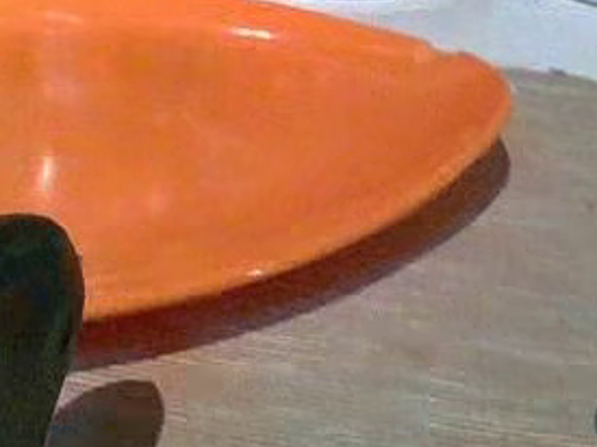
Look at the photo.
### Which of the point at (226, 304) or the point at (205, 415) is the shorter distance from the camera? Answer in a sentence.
The point at (205, 415) is the nearer one.

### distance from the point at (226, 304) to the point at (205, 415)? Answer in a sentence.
It comes to 2.9 cm.

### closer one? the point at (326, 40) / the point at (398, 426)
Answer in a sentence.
That would be the point at (398, 426).

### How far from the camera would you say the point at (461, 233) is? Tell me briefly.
Roughly 18.4 cm from the viewpoint.

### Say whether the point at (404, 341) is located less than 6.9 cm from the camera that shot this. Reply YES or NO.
NO.

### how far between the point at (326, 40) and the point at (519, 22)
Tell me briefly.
About 13.0 cm, straight-line.

